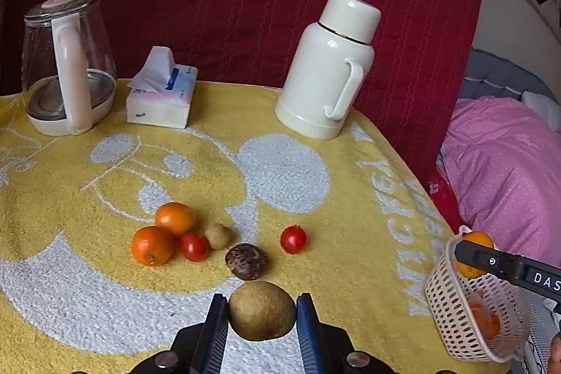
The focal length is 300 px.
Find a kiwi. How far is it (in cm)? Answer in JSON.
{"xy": [263, 312], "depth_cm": 11.5}
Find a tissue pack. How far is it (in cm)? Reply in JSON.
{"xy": [162, 88], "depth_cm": 39.1}
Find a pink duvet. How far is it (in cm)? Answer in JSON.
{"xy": [505, 163], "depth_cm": 93.2}
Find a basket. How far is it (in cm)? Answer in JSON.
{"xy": [448, 290], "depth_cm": 28.1}
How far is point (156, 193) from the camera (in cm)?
33.3
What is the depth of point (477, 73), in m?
1.16
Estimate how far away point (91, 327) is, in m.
0.23
